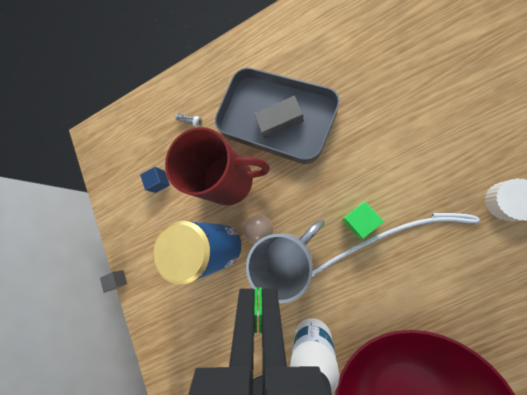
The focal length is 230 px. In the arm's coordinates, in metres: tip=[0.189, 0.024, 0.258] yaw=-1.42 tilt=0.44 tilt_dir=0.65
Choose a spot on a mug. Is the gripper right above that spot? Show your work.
Mug: at (282, 263)
Going straight down, the gripper lands at: (289, 258)
Error right in the image ≈ -0.009 m
Error up in the image ≈ -0.008 m
Image right, in the arm's axes = (cos(yaw), sin(yaw)) = (cos(-1.42), sin(-1.42)) = (0.150, -0.989)
Image up, in the arm's axes = (-sin(yaw), cos(yaw)) = (0.989, 0.150)
Move = error right * image right + error up * image up = -0.009 * (0.150, -0.989) + (-0.008) * (0.989, 0.150) = (-0.009, 0.008) m
New position = tip + move = (0.189, 0.024) + (-0.009, 0.008) = (0.180, 0.032) m
Distance to move = sqrt((-0.009)^2 + 0.008^2) = 0.012 m
Lined up (within 0.02 m)? 0.012 < 0.02, so yes
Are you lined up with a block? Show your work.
Block: at (362, 220)
Going straight down, the gripper lands at: (289, 258)
Error right in the image ≈ 0.096 m
Error up in the image ≈ 0.052 m
Image right, in the arm's axes = (cos(yaw), sin(yaw)) = (cos(-1.42), sin(-1.42)) = (0.150, -0.989)
Image up, in the arm's axes = (-sin(yaw), cos(yaw)) = (0.989, 0.150)
Move = error right * image right + error up * image up = 0.096 * (0.150, -0.989) + 0.052 * (0.989, 0.150) = (0.066, -0.087) m
New position = tip + move = (0.189, 0.024) + (0.066, -0.087) = (0.255, -0.063) m
Distance to move = sqrt(0.066^2 + (-0.087)^2) = 0.109 m
Lined up (within 0.02 m)? 0.109 >= 0.02, so no
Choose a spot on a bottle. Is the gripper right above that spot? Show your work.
Bottle: at (316, 351)
Going straight down, the gripper lands at: (289, 258)
Error right in the image ≈ 0.034 m
Error up in the image ≈ -0.082 m
Image right, in the arm's axes = (cos(yaw), sin(yaw)) = (cos(-1.42), sin(-1.42)) = (0.150, -0.989)
Image up, in the arm's axes = (-sin(yaw), cos(yaw)) = (0.989, 0.150)
Move = error right * image right + error up * image up = 0.034 * (0.150, -0.989) + (-0.082) * (0.989, 0.150) = (-0.076, -0.046) m
New position = tip + move = (0.189, 0.024) + (-0.076, -0.046) = (0.113, -0.022) m
Distance to move = sqrt((-0.076)^2 + (-0.046)^2) = 0.089 m
Lined up (within 0.02 m)? 0.089 >= 0.02, so no
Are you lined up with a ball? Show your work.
Ball: at (257, 228)
Going straight down, the gripper lands at: (289, 258)
Error right in the image ≈ -0.039 m
Error up in the image ≈ 0.042 m
Image right, in the arm's axes = (cos(yaw), sin(yaw)) = (cos(-1.42), sin(-1.42)) = (0.150, -0.989)
Image up, in the arm's axes = (-sin(yaw), cos(yaw)) = (0.989, 0.150)
Move = error right * image right + error up * image up = -0.039 * (0.150, -0.989) + 0.042 * (0.989, 0.150) = (0.036, 0.045) m
New position = tip + move = (0.189, 0.024) + (0.036, 0.045) = (0.225, 0.069) m
Distance to move = sqrt(0.036^2 + 0.045^2) = 0.058 m
Lined up (within 0.02 m)? 0.058 >= 0.02, so no
